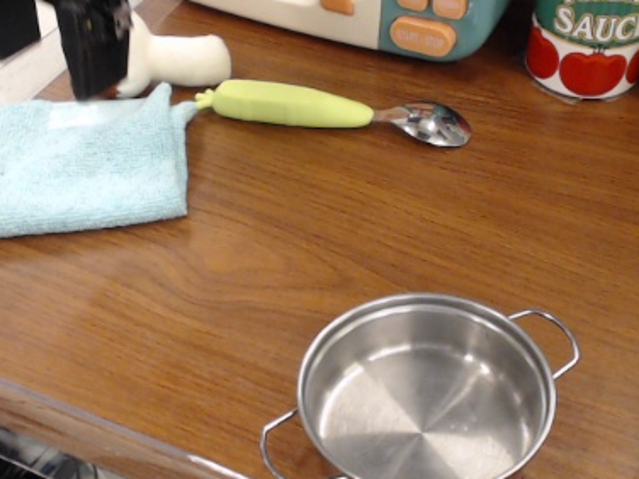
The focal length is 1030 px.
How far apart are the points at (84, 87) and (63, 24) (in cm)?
2.9
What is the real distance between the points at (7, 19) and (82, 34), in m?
0.072
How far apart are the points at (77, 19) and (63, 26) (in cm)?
1.1
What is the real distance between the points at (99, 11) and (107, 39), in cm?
2.7
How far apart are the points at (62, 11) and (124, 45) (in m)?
0.034
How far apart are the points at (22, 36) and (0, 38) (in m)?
0.013
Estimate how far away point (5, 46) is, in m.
0.484
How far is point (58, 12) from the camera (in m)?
0.428
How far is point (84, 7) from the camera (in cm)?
42.1
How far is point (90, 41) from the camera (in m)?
0.432
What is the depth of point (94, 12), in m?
0.427
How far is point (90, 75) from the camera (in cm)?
44.4
